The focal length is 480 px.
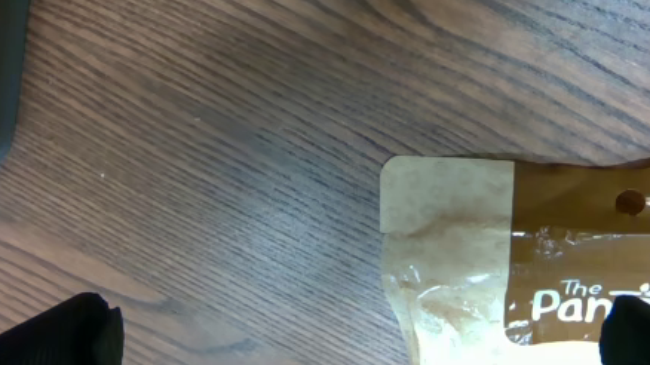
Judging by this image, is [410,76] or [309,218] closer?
[410,76]

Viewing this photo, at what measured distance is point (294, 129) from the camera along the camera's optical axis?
0.170m

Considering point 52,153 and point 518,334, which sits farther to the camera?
point 52,153

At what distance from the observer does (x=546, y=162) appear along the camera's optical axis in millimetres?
153

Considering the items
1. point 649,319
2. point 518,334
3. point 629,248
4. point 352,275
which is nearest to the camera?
point 649,319

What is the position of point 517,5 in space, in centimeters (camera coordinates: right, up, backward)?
(5.7, 5.3, -13.7)

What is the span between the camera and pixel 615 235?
0.142 meters

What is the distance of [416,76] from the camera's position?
0.153 metres

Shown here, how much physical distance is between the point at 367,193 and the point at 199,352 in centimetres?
11.5

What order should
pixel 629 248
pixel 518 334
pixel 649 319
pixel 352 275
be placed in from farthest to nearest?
pixel 352 275 > pixel 518 334 > pixel 629 248 > pixel 649 319

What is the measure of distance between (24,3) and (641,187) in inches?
8.51

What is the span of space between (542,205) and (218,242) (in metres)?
0.122

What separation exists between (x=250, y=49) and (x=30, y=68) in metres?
0.091

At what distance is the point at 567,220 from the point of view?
14.6cm

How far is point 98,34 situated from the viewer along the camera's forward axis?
0.569ft

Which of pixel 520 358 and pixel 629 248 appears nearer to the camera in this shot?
pixel 629 248

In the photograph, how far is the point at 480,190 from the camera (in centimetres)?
15.8

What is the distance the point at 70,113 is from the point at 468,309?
0.165 metres

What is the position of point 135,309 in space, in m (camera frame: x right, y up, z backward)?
(-0.085, -0.057, -0.224)

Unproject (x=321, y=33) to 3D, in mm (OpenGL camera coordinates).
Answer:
(-1, 49, -155)

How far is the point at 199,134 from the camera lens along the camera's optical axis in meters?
0.180

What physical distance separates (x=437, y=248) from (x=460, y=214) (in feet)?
0.046

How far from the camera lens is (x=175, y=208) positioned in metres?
0.196
